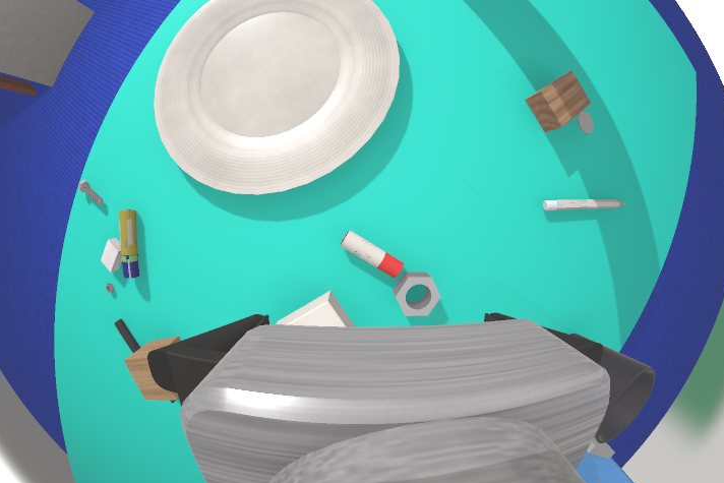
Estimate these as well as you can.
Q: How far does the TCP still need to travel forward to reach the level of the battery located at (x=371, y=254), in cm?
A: 9.7 cm forward.
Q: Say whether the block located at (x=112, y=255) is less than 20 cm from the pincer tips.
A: No
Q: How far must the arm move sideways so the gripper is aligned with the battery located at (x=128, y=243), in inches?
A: 8.8 in left, more or less.
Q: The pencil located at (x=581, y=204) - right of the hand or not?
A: Yes
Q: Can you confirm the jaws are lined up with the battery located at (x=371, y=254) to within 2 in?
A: Yes
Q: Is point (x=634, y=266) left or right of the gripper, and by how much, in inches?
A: It's 13.4 in right.
